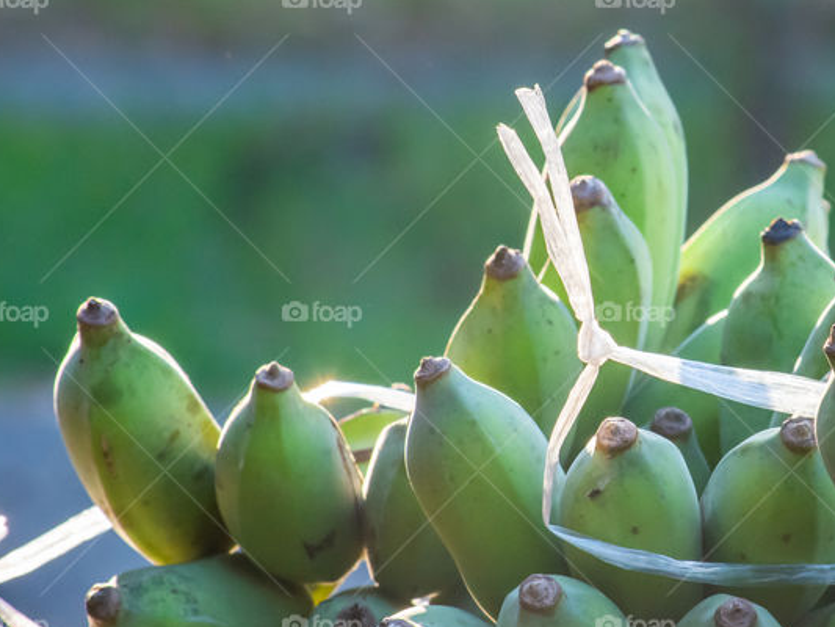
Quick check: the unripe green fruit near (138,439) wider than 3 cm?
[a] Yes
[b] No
a
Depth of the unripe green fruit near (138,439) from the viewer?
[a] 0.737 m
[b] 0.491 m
a
